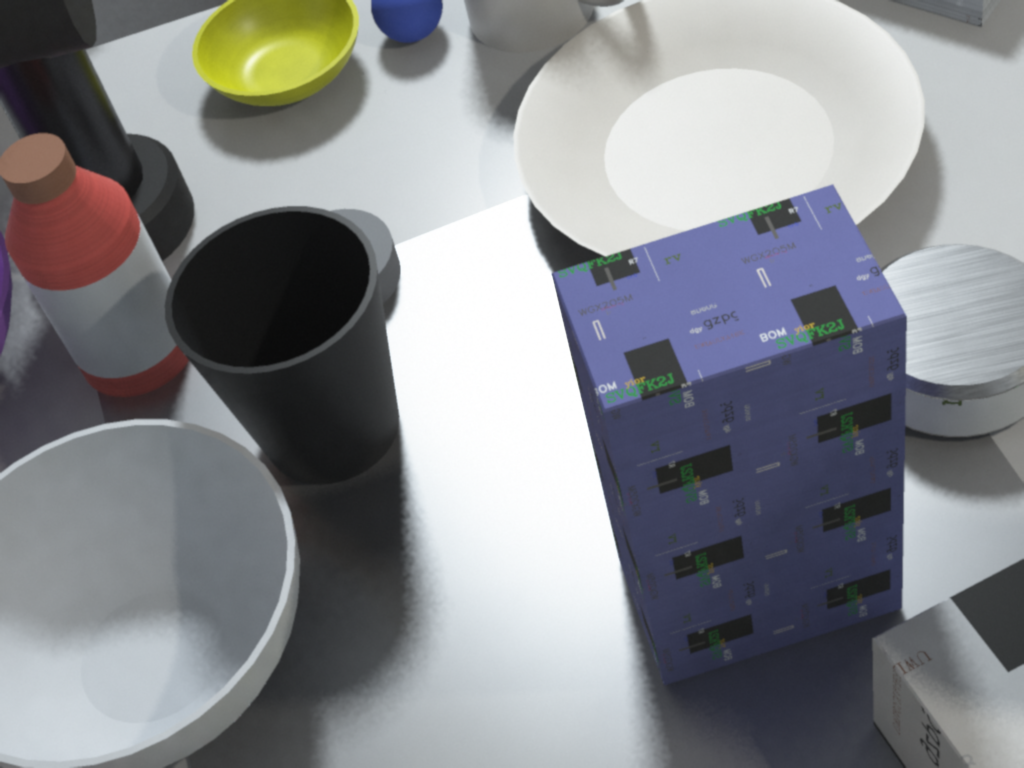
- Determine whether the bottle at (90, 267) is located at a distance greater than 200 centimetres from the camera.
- no
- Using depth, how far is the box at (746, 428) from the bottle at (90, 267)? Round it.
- Measured in 3D, the distance from the box at (746, 428) to the bottle at (90, 267) is 33 centimetres.
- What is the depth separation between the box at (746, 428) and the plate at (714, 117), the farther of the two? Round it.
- The plate at (714, 117) is farther from the camera than the box at (746, 428) by 30 centimetres.
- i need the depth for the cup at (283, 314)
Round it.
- Along the camera's viewing axis, the cup at (283, 314) is 76 centimetres out.
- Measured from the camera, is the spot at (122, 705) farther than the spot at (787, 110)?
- no
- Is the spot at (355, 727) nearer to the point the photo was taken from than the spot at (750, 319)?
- no
